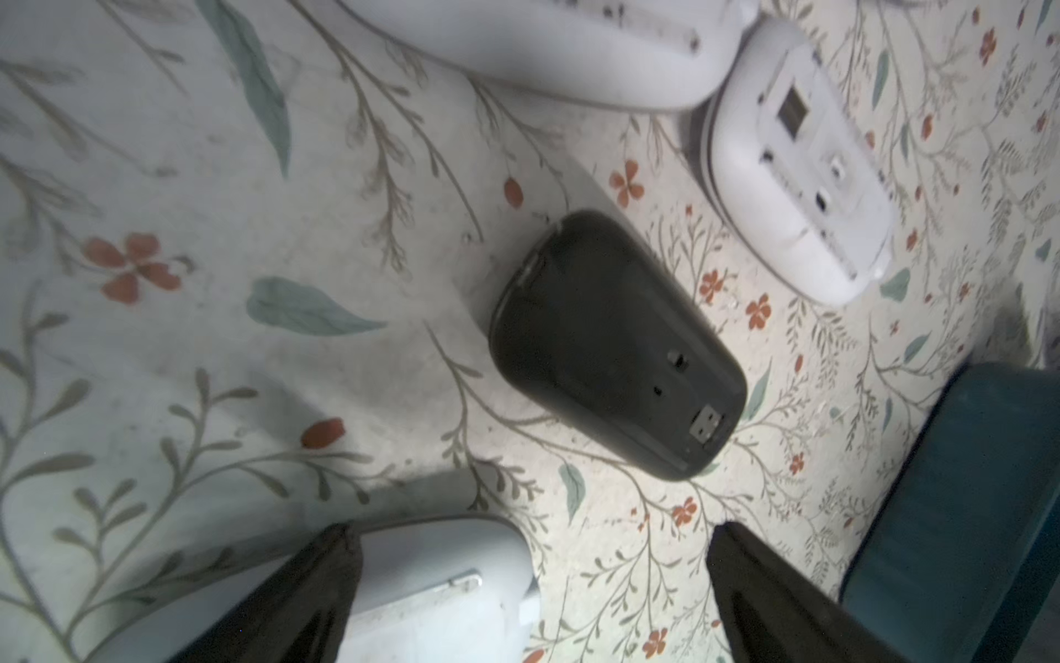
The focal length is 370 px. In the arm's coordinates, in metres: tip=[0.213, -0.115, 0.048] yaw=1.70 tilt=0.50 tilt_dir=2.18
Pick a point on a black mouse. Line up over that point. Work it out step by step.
Black mouse: at (605, 343)
Where the gripper would land: (482, 462)
Error right in the image ≈ 0.028 m
Error up in the image ≈ 0.044 m
Image right, in the arm's axes = (cos(yaw), sin(yaw)) = (cos(1.70), sin(1.70)) = (-0.129, 0.992)
Image up, in the arm's axes = (-sin(yaw), cos(yaw)) = (-0.992, -0.129)
Move = error right × image right + error up × image up = 0.028 × (-0.129, 0.992) + 0.044 × (-0.992, -0.129) = (-0.047, 0.022) m
New position = tip + move = (0.213, -0.115) + (-0.047, 0.022) = (0.166, -0.093) m
Distance to move = √((-0.047)² + 0.022²) = 0.052 m
Lined up to begin with (within 0.02 m)? 0.052 ≥ 0.02, so no
